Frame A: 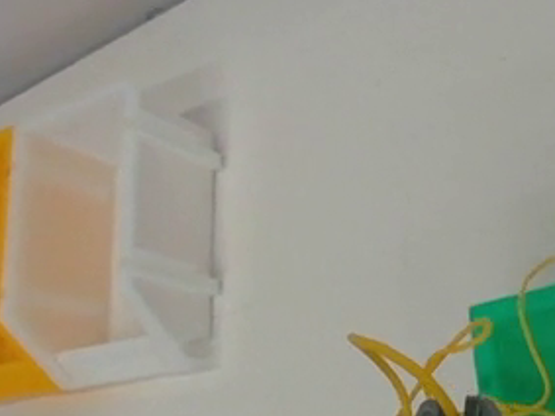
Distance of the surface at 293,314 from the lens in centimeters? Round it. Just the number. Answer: 54
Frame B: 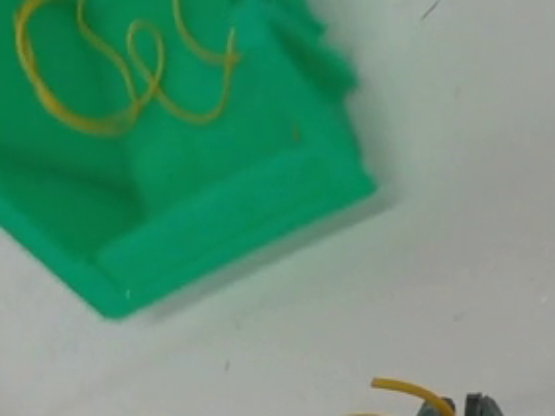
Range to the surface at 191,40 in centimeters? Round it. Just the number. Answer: 38
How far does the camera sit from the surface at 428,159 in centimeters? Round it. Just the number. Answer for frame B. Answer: 32
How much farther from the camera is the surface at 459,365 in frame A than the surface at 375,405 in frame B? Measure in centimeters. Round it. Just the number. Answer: 14
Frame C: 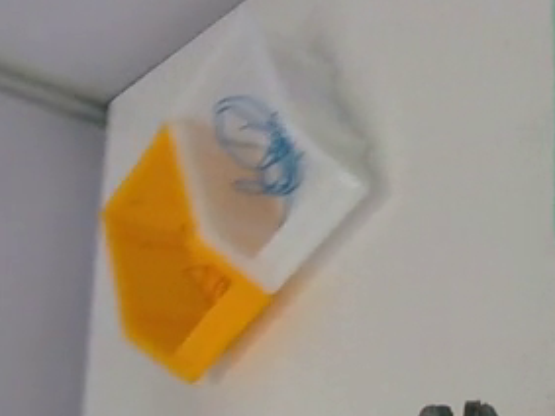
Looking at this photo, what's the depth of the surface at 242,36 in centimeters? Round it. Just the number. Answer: 70
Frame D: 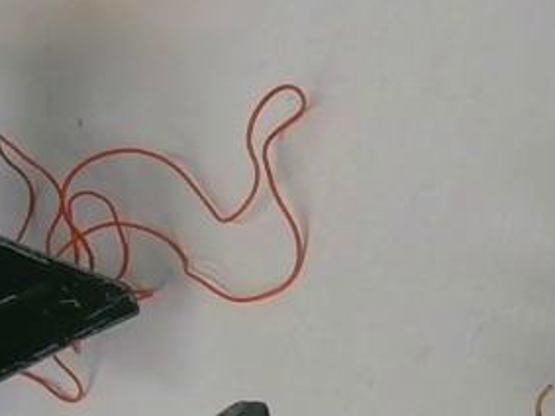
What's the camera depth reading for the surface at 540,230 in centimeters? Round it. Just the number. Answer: 27
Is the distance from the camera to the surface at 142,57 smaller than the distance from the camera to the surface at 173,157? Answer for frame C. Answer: no
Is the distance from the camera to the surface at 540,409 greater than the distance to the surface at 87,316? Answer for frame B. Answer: no
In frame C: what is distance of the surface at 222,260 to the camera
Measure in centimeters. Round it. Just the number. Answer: 66
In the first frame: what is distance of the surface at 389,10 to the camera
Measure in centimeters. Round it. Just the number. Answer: 56
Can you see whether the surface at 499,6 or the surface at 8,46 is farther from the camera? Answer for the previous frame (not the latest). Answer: surface at 8,46
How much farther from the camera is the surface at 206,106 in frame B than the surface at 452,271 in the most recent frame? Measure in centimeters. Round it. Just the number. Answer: 9
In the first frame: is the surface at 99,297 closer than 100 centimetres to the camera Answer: yes
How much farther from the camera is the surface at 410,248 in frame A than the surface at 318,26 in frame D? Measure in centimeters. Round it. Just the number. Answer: 14
